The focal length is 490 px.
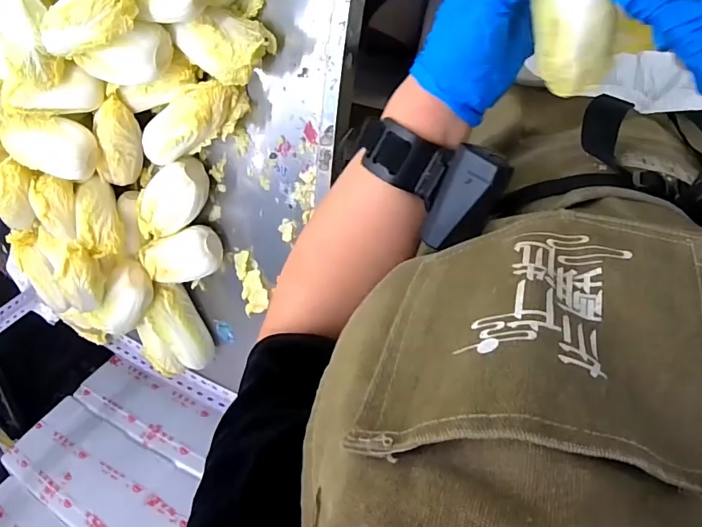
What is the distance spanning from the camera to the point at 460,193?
0.29 m

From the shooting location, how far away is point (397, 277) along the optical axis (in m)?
0.25

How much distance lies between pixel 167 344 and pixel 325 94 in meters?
0.49

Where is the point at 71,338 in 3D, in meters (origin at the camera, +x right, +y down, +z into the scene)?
(-1.072, 0.321, 1.652)

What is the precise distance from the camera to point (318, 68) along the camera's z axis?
0.51 meters

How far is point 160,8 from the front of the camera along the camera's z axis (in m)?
0.43

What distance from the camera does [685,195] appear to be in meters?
0.28

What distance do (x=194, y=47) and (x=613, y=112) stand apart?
43.1cm

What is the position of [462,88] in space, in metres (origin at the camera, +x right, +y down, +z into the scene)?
(0.066, -0.105, 0.279)

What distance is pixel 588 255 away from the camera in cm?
20.7

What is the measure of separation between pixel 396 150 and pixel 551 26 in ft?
0.41

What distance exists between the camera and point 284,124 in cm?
55.9

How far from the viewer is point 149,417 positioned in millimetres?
1249

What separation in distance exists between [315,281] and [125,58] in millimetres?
360

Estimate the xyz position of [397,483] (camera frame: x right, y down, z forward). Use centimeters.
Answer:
(1.2, 6.9, 14.3)

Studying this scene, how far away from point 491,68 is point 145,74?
1.294 ft

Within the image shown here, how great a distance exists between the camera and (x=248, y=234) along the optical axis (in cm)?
66.9
